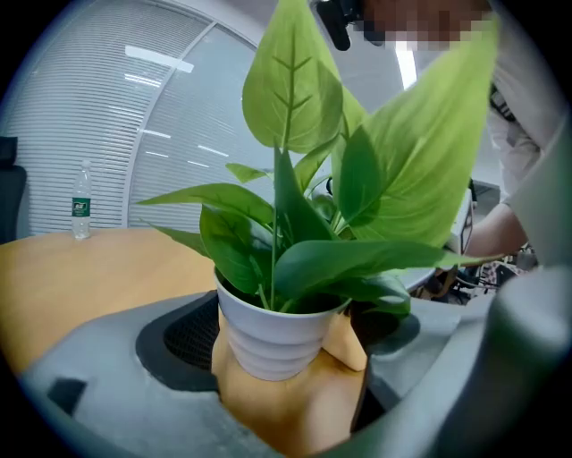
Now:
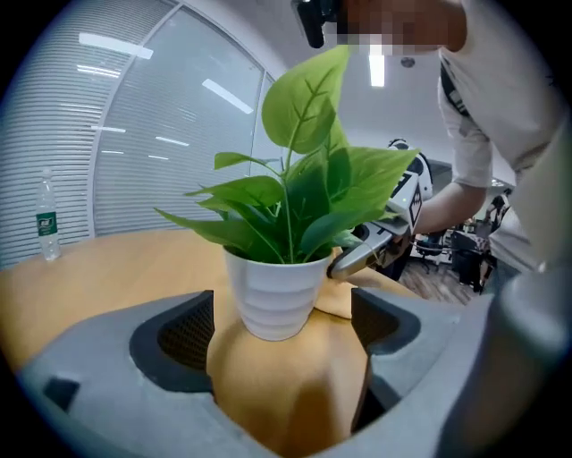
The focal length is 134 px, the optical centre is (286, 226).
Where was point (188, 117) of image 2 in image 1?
[228, 130]
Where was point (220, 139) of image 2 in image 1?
[257, 152]
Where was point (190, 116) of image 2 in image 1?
[230, 129]
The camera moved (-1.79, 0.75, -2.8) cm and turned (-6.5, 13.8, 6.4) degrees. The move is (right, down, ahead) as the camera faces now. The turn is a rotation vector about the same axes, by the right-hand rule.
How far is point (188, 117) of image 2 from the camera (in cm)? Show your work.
Match in image 1: (228, 130)
Lens distortion: too large to triangulate
Estimated depth ≈ 58.4 cm
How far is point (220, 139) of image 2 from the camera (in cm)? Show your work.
Match in image 1: (257, 152)
Lens distortion: too large to triangulate
Estimated depth ≈ 82.6 cm
